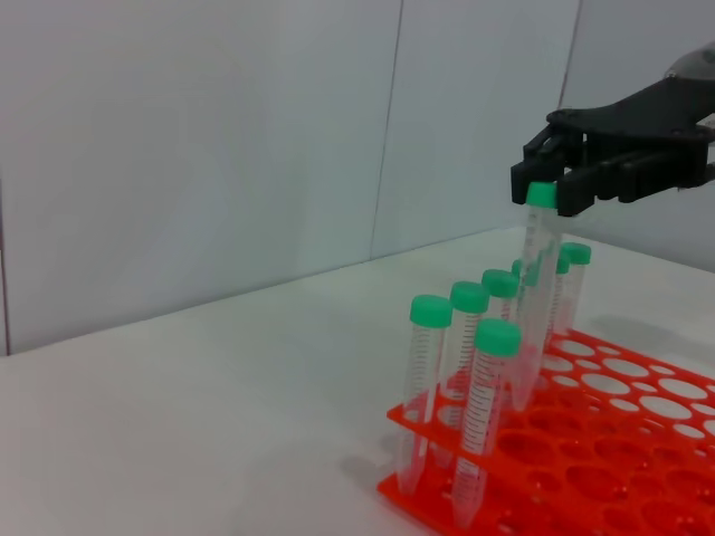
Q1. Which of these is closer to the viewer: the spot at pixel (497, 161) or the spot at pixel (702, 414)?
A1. The spot at pixel (702, 414)

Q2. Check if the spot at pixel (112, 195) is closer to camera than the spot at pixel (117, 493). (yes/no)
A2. No

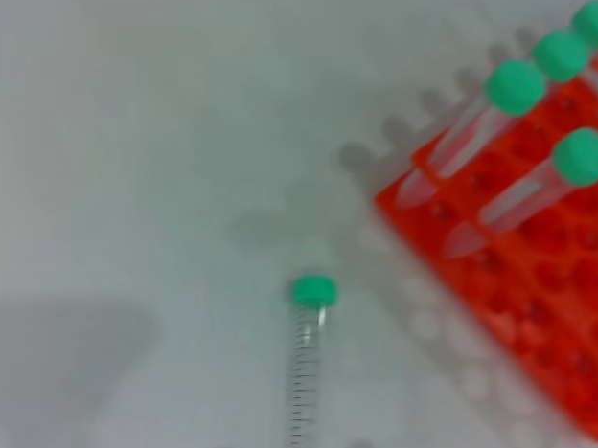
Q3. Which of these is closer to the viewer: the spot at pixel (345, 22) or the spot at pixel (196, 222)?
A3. The spot at pixel (196, 222)

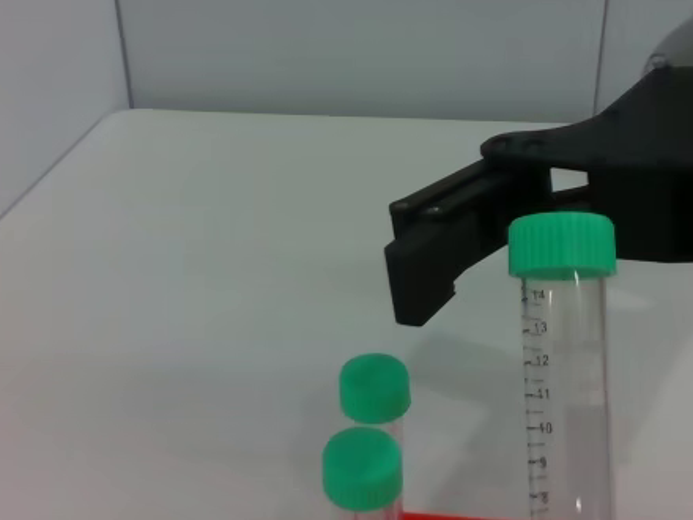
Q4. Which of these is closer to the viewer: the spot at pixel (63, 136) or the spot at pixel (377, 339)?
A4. The spot at pixel (377, 339)

